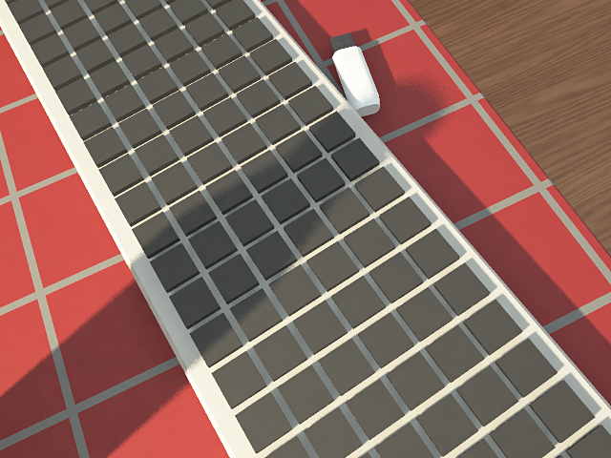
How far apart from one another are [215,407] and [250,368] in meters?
0.020

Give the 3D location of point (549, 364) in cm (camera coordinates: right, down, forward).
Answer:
(9.3, 5.2, 20.9)

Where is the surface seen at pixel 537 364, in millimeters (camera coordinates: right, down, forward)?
(88, 52, 209)

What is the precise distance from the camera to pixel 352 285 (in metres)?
0.228

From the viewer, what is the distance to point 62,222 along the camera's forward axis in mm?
271

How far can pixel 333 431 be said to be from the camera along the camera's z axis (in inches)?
8.06

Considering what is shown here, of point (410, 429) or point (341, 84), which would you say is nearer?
point (410, 429)

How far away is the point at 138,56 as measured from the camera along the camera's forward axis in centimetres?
29.0

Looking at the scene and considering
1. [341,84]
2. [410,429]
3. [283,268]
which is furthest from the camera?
[341,84]

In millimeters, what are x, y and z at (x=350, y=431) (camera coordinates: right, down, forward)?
(17, 75, 204)

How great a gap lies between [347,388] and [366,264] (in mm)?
51

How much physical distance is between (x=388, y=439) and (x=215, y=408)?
0.220 feet

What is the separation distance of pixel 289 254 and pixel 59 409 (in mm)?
117

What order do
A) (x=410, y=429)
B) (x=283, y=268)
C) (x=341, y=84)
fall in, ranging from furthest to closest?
(x=341, y=84) > (x=283, y=268) > (x=410, y=429)

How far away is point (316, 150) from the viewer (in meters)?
0.257

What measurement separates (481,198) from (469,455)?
0.381 feet

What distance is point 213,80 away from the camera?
0.279m

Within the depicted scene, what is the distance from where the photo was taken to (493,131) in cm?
27.4

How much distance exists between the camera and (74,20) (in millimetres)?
305

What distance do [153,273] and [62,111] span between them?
107 millimetres

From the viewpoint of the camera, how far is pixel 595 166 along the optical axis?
1.014 meters

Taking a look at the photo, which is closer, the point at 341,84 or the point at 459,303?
the point at 459,303
